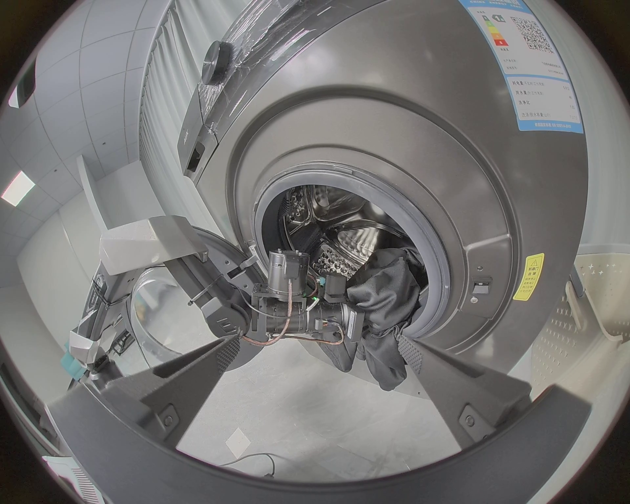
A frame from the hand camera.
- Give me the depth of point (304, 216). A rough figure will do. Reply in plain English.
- It's 0.59 m away.
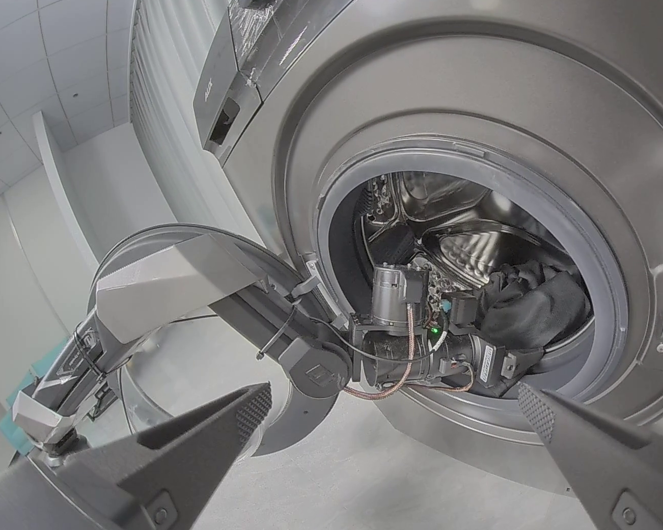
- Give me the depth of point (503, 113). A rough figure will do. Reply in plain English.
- It's 0.11 m away.
